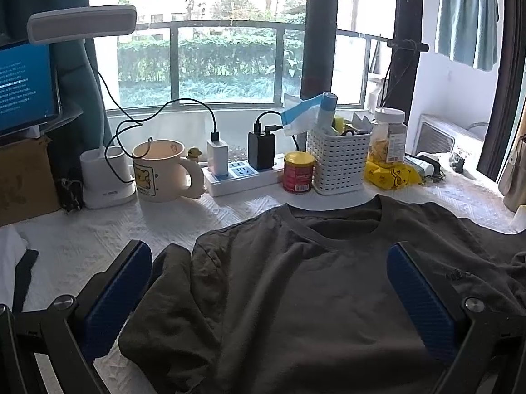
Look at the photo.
Suppose the photo fades out column by column, beginning on the right. Is the cream mug at x=161, y=171 gone before the middle of the picture?
No.
If one sentence says the cream mug at x=161, y=171 is not left of centre and another says the cream mug at x=161, y=171 is not right of centre, which sentence is wrong, the first or the second?
The first.
